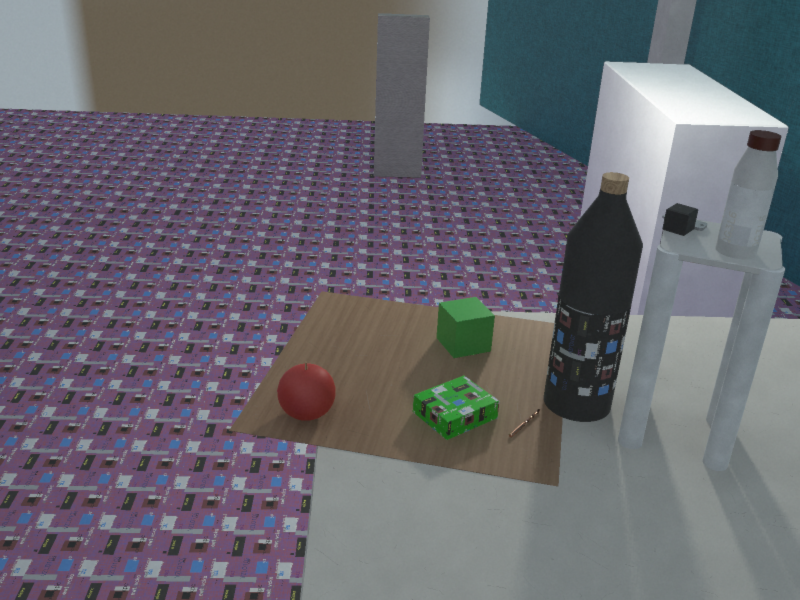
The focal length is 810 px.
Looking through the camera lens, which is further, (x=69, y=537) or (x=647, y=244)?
(x=647, y=244)

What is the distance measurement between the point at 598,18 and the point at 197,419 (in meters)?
3.324

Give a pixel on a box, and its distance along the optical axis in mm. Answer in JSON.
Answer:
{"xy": [455, 407], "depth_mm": 1001}

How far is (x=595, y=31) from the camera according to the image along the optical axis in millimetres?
4600

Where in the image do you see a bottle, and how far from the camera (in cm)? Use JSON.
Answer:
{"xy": [749, 197], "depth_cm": 83.1}

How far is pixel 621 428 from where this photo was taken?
98.9cm

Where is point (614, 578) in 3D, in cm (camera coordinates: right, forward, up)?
(21.2, 80.4, -27.5)

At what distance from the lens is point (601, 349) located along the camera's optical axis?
0.982 m

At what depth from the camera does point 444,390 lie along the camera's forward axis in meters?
1.033

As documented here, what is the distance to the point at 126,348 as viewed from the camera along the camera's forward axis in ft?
9.308

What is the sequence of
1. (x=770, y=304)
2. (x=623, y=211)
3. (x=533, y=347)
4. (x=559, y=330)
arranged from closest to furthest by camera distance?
(x=770, y=304)
(x=623, y=211)
(x=559, y=330)
(x=533, y=347)

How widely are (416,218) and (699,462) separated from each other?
311.0cm

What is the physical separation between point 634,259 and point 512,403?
9.94 inches

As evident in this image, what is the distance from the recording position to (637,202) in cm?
231.9

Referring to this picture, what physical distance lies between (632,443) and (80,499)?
167.1 centimetres

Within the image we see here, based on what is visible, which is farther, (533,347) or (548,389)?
(533,347)

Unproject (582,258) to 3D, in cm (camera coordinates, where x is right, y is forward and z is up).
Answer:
(21.1, 94.0, 4.8)

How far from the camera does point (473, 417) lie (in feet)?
3.279

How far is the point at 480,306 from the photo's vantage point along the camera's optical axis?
116.9 centimetres
